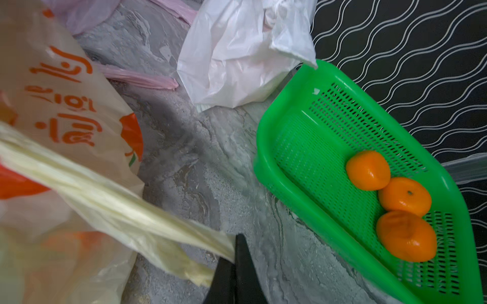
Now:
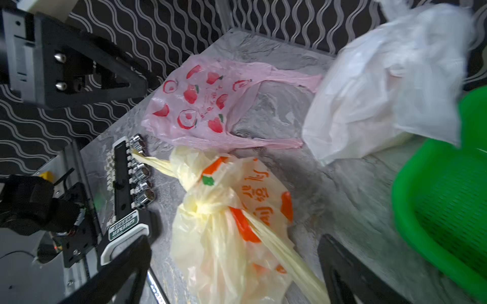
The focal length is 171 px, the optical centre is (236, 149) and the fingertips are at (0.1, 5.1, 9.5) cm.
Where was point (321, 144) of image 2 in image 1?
[199, 87]
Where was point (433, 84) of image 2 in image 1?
[299, 21]
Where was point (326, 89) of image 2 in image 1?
[207, 6]
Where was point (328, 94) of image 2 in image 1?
[210, 14]
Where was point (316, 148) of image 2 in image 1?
[193, 90]
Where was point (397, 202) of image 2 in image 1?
[259, 141]
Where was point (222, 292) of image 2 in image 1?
out of view
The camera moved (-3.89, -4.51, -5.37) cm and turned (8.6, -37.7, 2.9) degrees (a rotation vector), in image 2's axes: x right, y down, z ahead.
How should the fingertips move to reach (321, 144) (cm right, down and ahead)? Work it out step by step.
In image 1: (199, 87)
Lens distortion: small, but non-square pixels can throw off triangulation
Depth by eye ≈ 30.5 cm
Right of the camera ≈ 15.3 cm
Down from the camera ≈ -0.8 cm
Offset = (right, down, depth) - fingertips = (15.3, -0.8, 30.5) - (0.1, 5.1, 9.5) = (15.2, -5.9, 21.0) cm
Between the fingers? no
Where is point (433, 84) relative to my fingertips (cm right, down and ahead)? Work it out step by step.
In image 1: (299, 21)
Lens distortion: small
With the camera's turn undone = (299, 21) rotated by (-8.6, 37.7, -2.9) degrees = (465, -16)
Shift in y = -16 - 84 = -100 px
Pixels from centre = -16 - 149 = -165 px
Depth = (focal length · move down - pixels from centre · move ahead) / shift = (171 · (-4.51) - (-165) · (-5.37)) / (-100) = (-771.21 - 886.05) / (-100) = -1657.26 / (-100) = 16.6 cm
Right of the camera ≈ 19.3 cm
Down from the camera ≈ -5.8 cm
Offset = (right, down, depth) - fingertips = (19.3, -5.8, 16.6) - (0.1, 5.1, 9.5) = (19.2, -10.9, 7.1) cm
Between the fingers? no
